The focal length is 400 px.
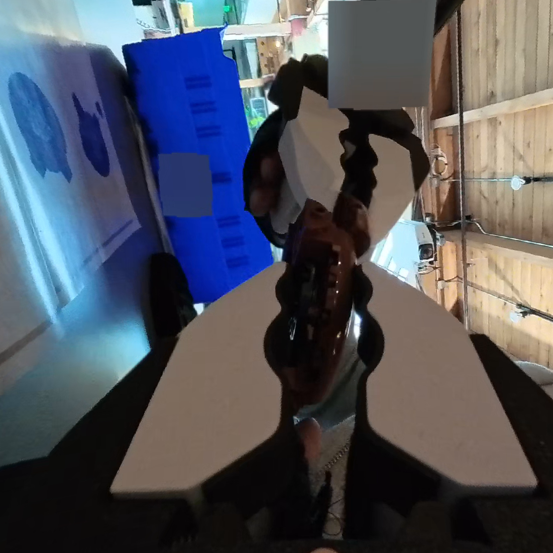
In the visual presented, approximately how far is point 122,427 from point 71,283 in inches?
4.34

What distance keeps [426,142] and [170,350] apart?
448.4 centimetres

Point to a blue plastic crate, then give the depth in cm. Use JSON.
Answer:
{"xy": [198, 135], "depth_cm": 43.6}

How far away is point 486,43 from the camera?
137.26 inches

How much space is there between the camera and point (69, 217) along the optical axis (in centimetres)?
18.8

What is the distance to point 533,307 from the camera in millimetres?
3416

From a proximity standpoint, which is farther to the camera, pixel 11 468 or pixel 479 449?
pixel 11 468

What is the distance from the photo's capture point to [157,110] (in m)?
0.429

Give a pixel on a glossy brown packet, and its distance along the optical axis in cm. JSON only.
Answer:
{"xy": [330, 297], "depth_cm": 11.9}

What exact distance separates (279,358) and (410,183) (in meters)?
0.127

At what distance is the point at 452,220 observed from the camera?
4.222 m

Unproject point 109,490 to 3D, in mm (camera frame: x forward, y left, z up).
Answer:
(66, 25, -34)

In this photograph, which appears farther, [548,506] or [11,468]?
[11,468]

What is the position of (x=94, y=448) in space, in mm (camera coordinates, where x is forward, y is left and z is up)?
(73, 31, -30)

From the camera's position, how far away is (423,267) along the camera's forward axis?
4101mm

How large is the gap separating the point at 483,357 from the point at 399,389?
22 millimetres

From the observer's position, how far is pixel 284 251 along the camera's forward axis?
0.463ft

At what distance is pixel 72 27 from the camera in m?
0.272
